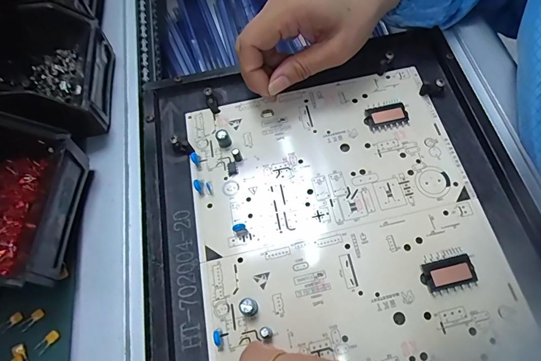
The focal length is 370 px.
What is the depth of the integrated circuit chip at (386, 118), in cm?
30.5
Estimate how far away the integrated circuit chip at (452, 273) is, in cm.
24.8
